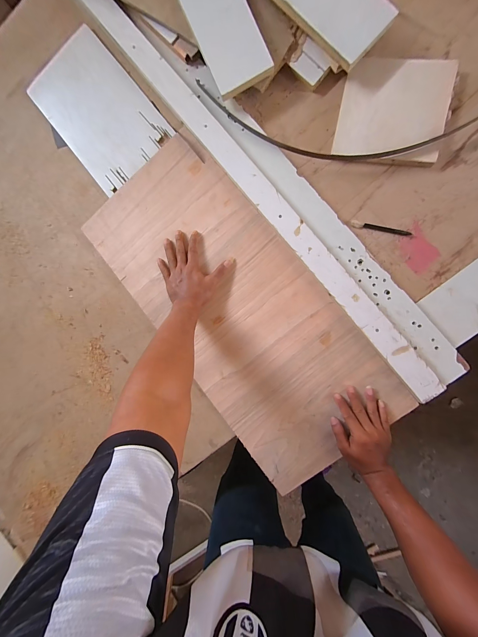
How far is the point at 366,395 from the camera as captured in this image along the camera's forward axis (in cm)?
49.6

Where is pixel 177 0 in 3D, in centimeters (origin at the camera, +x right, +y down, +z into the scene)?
(-13.0, -67.1, 50.6)

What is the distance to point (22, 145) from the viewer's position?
0.64m

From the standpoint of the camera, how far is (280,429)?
537 mm

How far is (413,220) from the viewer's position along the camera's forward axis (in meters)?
0.50

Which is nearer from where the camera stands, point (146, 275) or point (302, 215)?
point (302, 215)

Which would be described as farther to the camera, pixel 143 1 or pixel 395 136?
pixel 143 1

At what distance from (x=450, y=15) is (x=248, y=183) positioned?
48.6 centimetres

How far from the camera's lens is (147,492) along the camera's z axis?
0.700ft

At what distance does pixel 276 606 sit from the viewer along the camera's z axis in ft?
0.72

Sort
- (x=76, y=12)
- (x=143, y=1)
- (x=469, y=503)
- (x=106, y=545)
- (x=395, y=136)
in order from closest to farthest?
(x=106, y=545), (x=395, y=136), (x=143, y=1), (x=76, y=12), (x=469, y=503)

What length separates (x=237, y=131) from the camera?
1.725 ft

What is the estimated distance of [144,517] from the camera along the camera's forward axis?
20.0cm

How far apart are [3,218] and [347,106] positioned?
2.934 ft

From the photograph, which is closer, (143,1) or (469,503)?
(143,1)

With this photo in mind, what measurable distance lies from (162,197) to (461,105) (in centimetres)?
63.9

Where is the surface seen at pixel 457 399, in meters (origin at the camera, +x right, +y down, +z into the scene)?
(1.056, 0.391, 1.158)

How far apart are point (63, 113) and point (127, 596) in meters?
0.91

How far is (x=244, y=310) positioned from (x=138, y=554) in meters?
0.42

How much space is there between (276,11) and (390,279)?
588 millimetres

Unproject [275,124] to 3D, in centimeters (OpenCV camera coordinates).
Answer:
(8.2, -43.7, 53.8)

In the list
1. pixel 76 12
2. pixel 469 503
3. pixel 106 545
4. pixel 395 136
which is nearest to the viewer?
pixel 106 545

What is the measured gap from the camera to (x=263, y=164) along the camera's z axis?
0.52m
